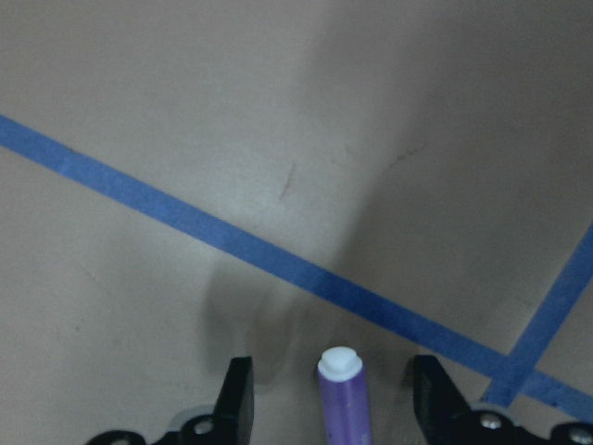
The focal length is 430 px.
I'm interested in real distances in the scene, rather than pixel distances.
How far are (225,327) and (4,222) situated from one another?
3.42 inches

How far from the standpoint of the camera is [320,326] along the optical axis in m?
0.153

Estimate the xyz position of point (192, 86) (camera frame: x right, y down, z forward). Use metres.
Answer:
(-0.034, -0.044, 0.138)

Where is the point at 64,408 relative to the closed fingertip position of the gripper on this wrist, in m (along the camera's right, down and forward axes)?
(-0.103, 0.014, 0.006)

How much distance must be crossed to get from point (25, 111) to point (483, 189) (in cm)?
15.4

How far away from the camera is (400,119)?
5.37 inches

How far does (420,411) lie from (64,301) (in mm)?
132

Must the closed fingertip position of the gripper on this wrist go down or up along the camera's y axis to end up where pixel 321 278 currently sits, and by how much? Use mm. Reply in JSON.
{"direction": "up", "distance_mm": 39}

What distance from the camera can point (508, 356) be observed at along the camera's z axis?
15.1cm

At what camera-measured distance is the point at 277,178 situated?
14.3cm

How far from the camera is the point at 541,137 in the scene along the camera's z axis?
0.135m

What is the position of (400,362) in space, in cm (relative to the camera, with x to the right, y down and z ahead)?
(3.6, 5.0, 15.4)

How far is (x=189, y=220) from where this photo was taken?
148mm

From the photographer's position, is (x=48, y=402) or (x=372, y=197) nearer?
(x=372, y=197)

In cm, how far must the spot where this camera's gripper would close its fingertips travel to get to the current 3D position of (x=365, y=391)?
1.5

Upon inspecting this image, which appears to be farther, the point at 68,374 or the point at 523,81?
the point at 68,374

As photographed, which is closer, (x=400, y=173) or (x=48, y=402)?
(x=400, y=173)

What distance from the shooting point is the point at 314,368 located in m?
0.156

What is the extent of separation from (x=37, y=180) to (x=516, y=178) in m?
0.160

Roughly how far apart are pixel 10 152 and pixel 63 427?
0.351 ft

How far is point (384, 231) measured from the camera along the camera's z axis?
0.144 metres

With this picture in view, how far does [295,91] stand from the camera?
0.137 metres

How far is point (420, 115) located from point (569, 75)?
0.046m

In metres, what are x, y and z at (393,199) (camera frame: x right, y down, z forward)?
(0.031, -0.008, 0.142)

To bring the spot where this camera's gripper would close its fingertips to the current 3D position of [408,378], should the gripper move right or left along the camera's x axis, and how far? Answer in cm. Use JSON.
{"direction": "right", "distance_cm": 2.7}
